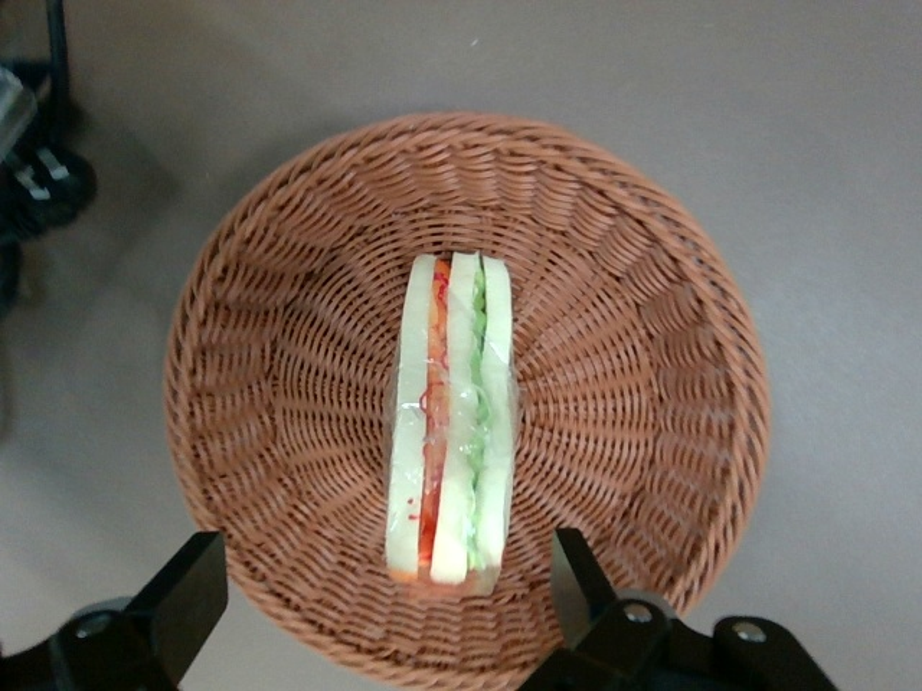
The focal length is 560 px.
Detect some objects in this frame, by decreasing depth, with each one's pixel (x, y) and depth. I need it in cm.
- brown wicker basket: [644, 408], 29.5 cm
- wrapped sandwich: [453, 455], 21.7 cm

